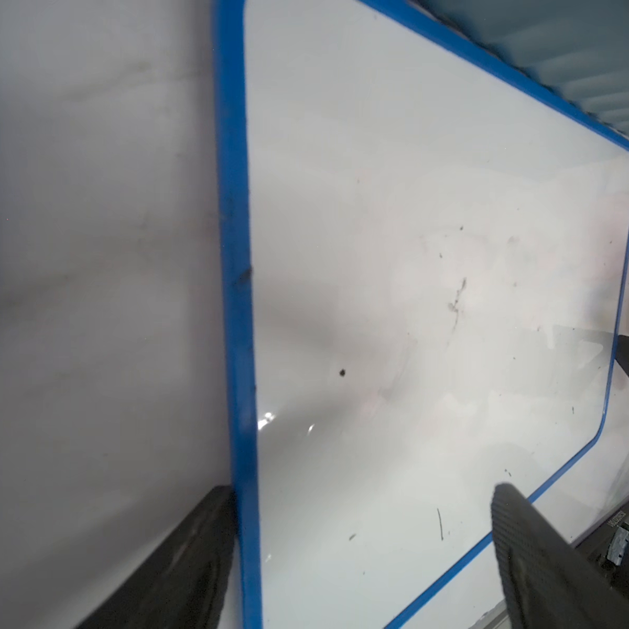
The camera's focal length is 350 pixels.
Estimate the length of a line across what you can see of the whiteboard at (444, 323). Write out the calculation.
True span ≈ 22.4 cm
Opposite edges: (438, 47), (451, 568)
Span in pixels = √((451 − 438)² + (568 − 47)²) = 521 px
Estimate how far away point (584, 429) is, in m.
0.28
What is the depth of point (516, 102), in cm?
15.5
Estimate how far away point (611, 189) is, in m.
0.23
